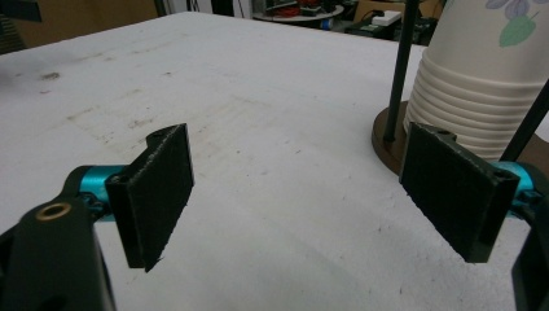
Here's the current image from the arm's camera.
Prompt: What's the camera depth reading for the ribbed cup rims at 466,97?
[A] 1.6 inches [B] 3.1 inches [C] 5.9 inches
Response: [C]

Prompt: Check which of pixel 21,80 and pixel 329,117 is farther from the camera.
[A] pixel 329,117 [B] pixel 21,80
Response: [B]

Prompt: Does pixel 521,271 lie beyond 4.7 inches of the camera?
[A] Yes [B] No
Response: [B]

Prompt: Please report the distance between the lens and pixel 512,154.
[A] 4.1 inches [B] 8.6 inches [C] 5.9 inches
Response: [C]

Prompt: I want to know how far pixel 427,13 is from the camera.
[A] 88.2 inches [B] 50.7 inches [C] 29.1 inches
Response: [A]

